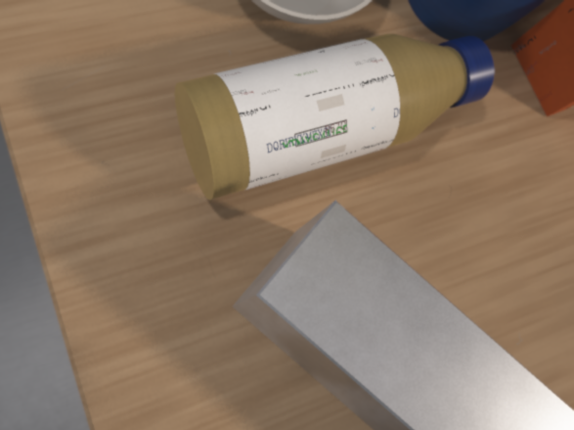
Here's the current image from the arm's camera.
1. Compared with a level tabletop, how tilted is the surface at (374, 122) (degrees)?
45
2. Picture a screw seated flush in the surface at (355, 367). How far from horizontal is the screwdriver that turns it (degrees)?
90
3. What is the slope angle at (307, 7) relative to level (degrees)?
0
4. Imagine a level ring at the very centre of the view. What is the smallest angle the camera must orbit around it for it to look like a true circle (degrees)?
20
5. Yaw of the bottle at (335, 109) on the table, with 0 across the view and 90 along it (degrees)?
21
